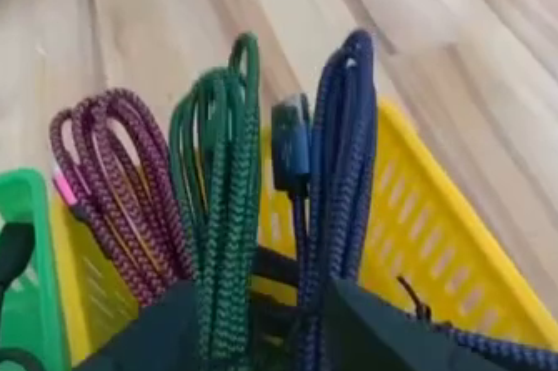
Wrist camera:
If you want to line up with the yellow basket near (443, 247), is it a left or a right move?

Going by the photo, right.

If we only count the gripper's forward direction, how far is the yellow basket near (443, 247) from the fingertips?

4.5 centimetres ahead.

